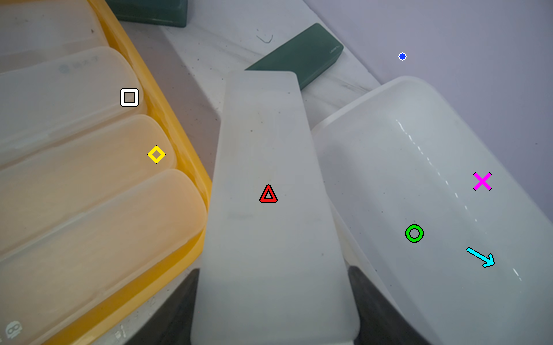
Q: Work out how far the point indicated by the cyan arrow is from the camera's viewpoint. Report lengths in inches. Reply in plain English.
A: The scene depth at the point indicated by the cyan arrow is 11.3 inches.
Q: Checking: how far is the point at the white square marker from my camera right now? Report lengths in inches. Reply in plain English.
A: From the viewpoint of this photo, the point at the white square marker is 8.1 inches away.
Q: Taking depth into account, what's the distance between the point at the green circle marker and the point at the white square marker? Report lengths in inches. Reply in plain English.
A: From the point at the green circle marker to the point at the white square marker it is 15.6 inches.
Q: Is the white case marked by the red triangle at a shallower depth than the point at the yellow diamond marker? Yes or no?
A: yes
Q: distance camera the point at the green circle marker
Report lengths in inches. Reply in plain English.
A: Along the camera's viewing axis, the point at the green circle marker is 11.0 inches out.
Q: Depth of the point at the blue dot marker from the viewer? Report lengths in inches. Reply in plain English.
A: The camera is separated from the point at the blue dot marker by 13.7 inches.
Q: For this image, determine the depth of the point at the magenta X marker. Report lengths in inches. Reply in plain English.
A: The scene depth at the point at the magenta X marker is 10.8 inches.
